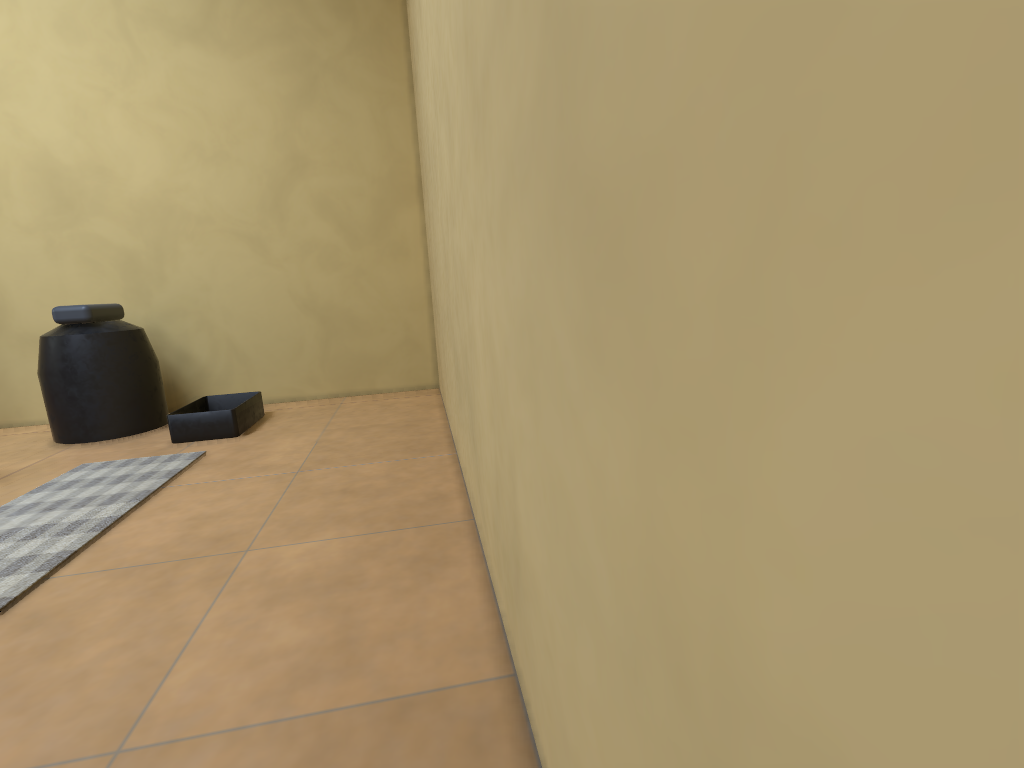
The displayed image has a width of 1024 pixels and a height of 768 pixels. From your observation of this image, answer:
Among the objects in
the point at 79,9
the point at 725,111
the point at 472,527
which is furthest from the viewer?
the point at 79,9

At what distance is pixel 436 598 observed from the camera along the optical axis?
1071 millimetres

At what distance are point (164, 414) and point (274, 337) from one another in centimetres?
72.0

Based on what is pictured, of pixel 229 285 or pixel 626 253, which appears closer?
pixel 626 253

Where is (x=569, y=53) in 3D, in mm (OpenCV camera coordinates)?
(37, -210, 322)

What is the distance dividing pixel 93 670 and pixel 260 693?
0.349 meters

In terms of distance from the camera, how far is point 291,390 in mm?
3187

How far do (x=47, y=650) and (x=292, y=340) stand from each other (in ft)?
7.682

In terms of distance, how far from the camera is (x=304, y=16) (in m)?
2.845

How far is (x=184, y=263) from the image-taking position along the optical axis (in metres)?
2.950

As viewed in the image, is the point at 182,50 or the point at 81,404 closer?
the point at 81,404

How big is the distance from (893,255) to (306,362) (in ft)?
11.002

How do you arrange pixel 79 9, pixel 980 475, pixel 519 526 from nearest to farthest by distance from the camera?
pixel 980 475 < pixel 519 526 < pixel 79 9

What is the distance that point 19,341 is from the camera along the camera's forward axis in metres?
2.864

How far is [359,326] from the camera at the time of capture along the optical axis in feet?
10.484

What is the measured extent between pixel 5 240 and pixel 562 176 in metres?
3.752

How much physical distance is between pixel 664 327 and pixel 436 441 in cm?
201.0

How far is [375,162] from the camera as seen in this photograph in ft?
9.994

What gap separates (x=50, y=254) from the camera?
2.818 meters

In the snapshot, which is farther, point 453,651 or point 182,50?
point 182,50

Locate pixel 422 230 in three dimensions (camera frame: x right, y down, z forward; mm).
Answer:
(-560, -960, 3165)

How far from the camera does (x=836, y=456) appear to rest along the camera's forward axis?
141 mm

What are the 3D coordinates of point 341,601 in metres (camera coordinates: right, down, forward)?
(-0.364, 0.464, 1.080)
